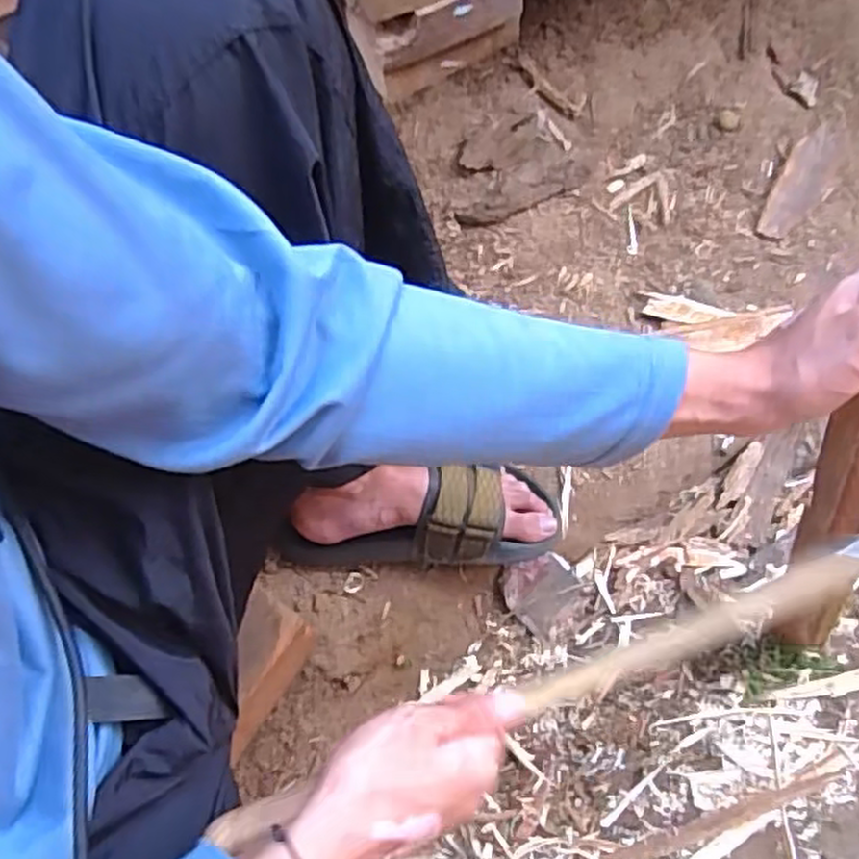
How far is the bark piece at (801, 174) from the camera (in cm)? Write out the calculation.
Edge pixels: (832, 122), (769, 241)
Physical size ~ 15.5 cm
Size in pixels = sqrt((832 - 769)**2 + (241 - 122)**2) = 135 px
Focal length ~ 750 px
Distance from the camera = focal length * physical size / size in pixels = 750 * 15.5 / 135 = 86.1 cm
